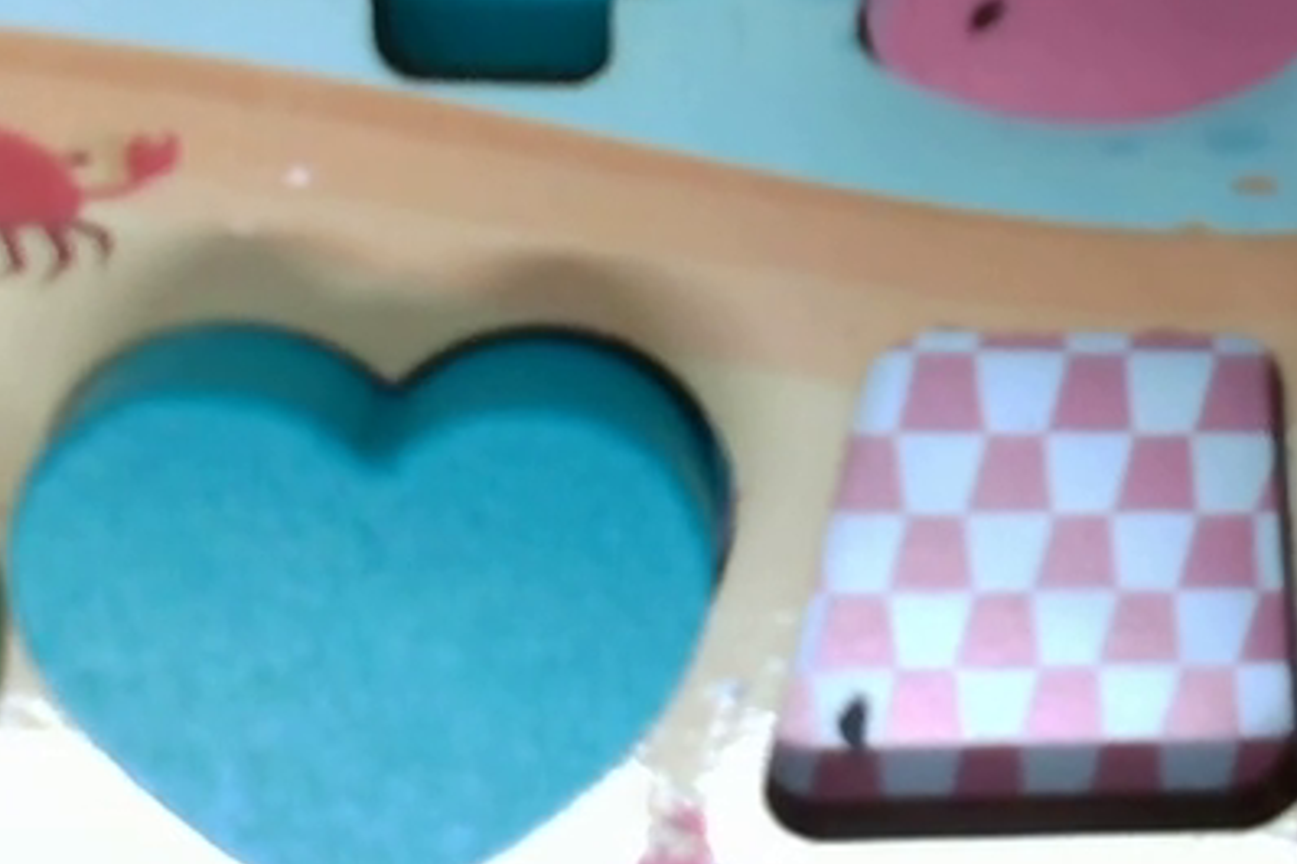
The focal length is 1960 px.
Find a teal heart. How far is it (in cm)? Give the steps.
Location: (366, 617)
Opposite edges: (16, 615), (697, 629)
Apparent span = √((697 - 16)² + (629 - 615)²) = 681 px
True span ≈ 3.6 cm
Depth = focal length × true span / apparent span = 1960 × 3.6 / 681 = 10.4 cm
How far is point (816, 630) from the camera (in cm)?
12.5
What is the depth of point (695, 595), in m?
0.110
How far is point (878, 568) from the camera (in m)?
0.124
